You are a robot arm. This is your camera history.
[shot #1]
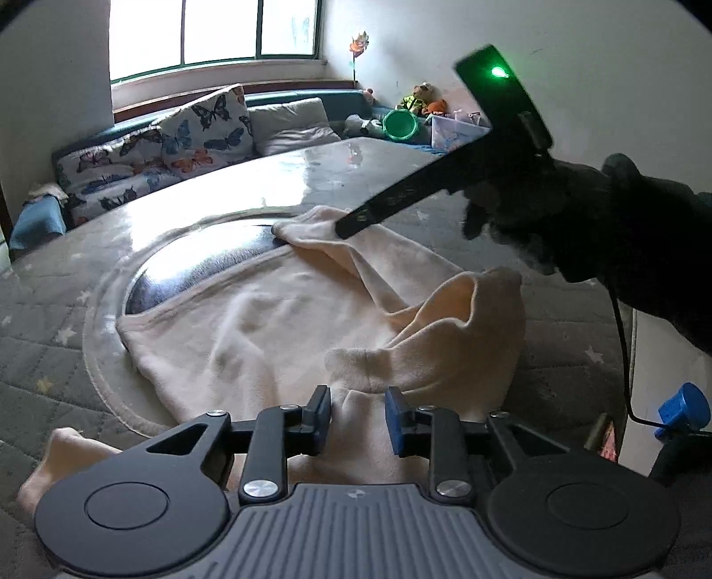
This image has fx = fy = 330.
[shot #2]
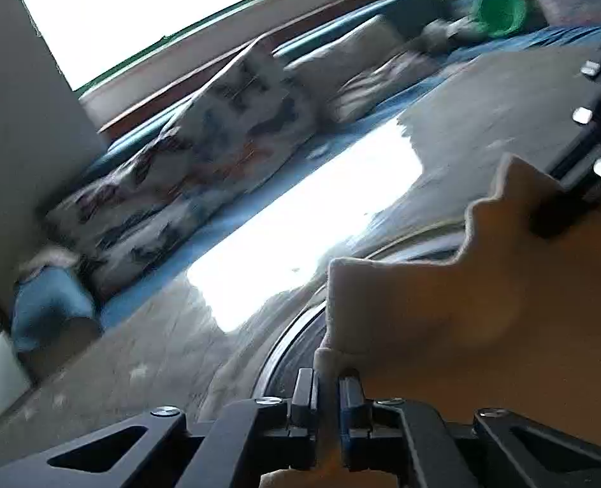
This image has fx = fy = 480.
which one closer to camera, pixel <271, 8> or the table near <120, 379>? table near <120, 379>
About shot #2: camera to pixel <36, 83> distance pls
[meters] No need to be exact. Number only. 1.6
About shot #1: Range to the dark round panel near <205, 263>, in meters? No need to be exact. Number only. 0.3
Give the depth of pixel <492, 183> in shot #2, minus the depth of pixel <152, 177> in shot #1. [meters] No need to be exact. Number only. -0.9
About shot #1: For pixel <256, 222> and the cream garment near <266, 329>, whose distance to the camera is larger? pixel <256, 222>
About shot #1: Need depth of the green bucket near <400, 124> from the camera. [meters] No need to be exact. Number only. 2.0
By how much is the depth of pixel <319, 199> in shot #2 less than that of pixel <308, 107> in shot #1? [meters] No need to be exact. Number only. 1.3
